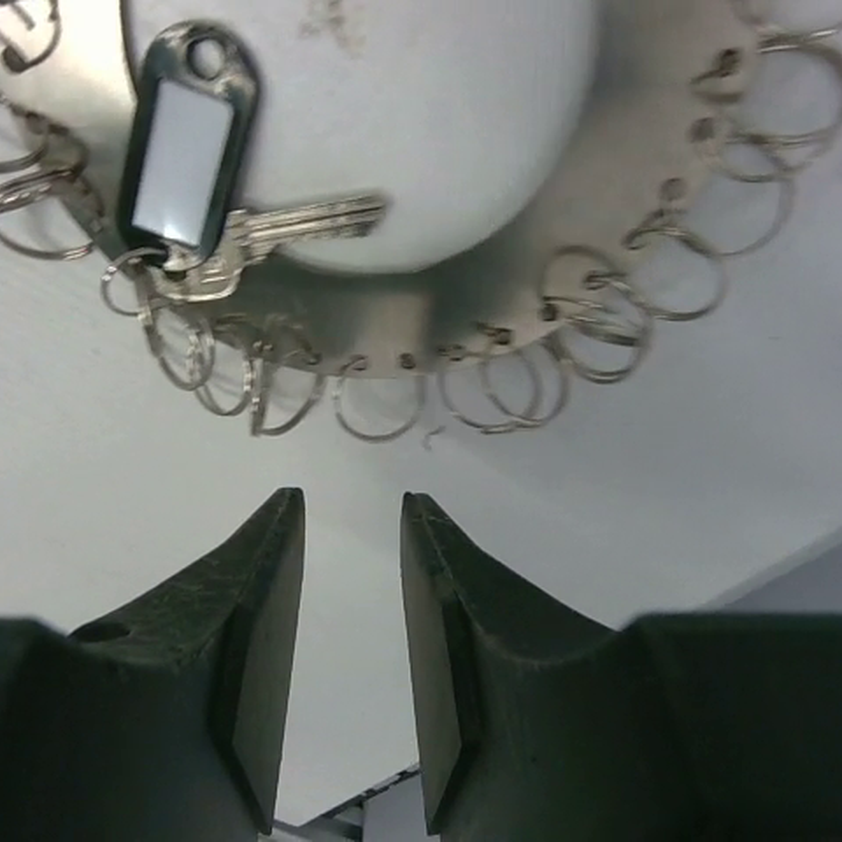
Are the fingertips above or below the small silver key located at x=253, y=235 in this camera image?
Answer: Below
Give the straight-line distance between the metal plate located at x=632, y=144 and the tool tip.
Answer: 90 millimetres
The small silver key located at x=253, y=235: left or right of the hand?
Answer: Left
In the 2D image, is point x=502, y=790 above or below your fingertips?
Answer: Below
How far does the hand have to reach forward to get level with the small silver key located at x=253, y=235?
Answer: 42 millimetres
